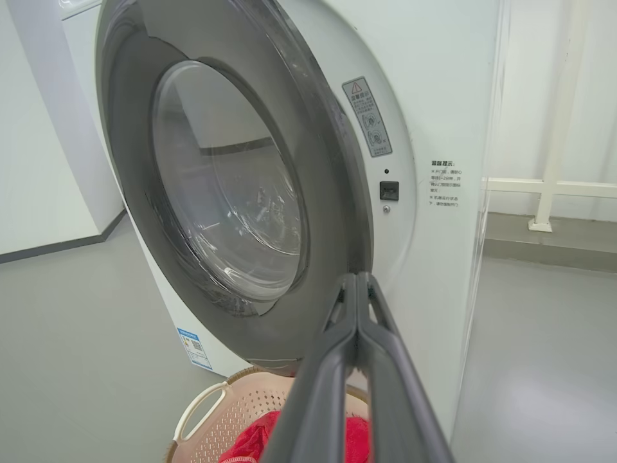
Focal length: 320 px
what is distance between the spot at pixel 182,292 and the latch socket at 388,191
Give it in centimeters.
roughly 40.2 cm
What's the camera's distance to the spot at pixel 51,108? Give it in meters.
1.463 m, roughly.
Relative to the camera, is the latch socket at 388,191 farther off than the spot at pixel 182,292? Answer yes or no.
no
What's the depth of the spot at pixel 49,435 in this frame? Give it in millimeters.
668 mm or so.
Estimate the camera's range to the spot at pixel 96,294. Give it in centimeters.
Maybe 120.5 cm.
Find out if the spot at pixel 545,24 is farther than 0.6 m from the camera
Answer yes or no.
yes
